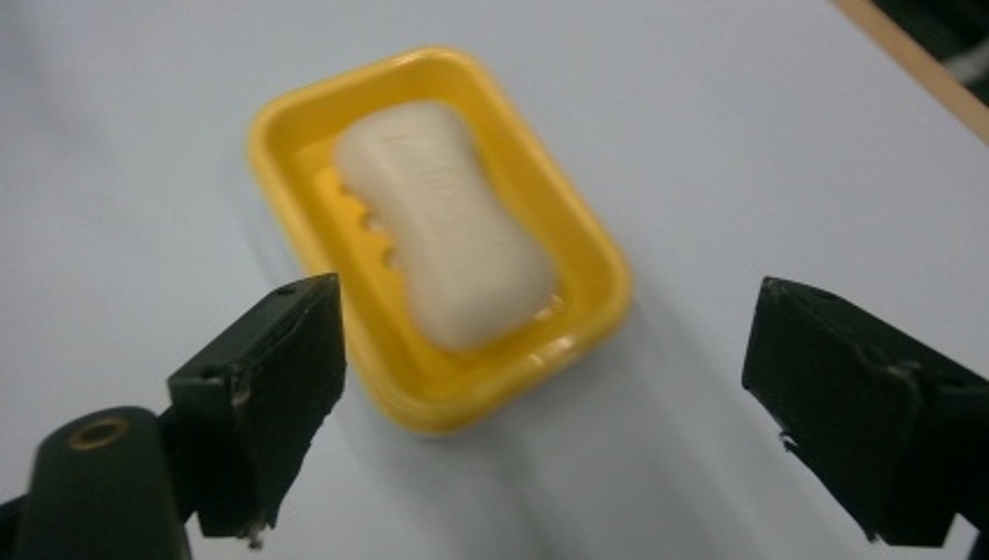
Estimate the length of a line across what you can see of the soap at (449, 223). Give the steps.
Real size ≈ 8.8 cm
Edges: (390, 107), (505, 334)
Size in the image = √((505 − 390)² + (334 − 107)²) = 254 px
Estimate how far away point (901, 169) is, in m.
0.257
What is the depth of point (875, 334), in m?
0.072
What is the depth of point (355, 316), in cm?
15.5
